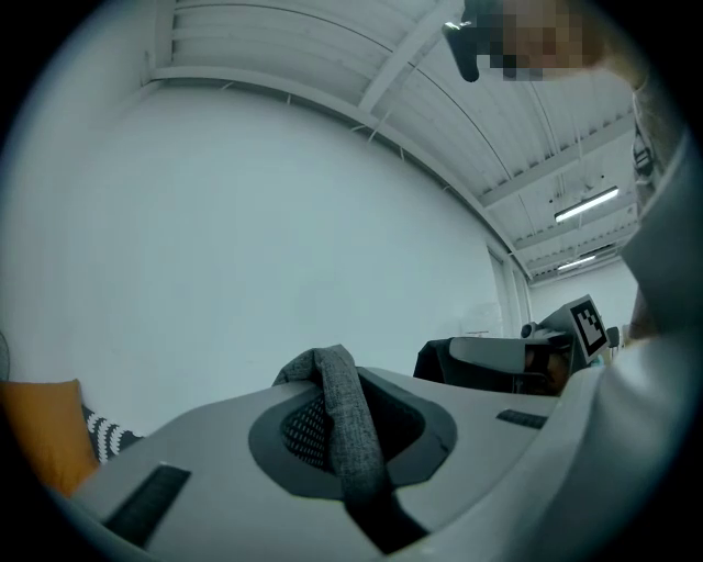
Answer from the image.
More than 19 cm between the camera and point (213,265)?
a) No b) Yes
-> b
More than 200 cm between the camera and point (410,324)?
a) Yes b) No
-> b
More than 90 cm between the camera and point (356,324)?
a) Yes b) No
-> b
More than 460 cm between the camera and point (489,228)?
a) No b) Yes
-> a
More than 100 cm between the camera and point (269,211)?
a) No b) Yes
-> a
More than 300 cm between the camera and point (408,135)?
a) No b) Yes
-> a
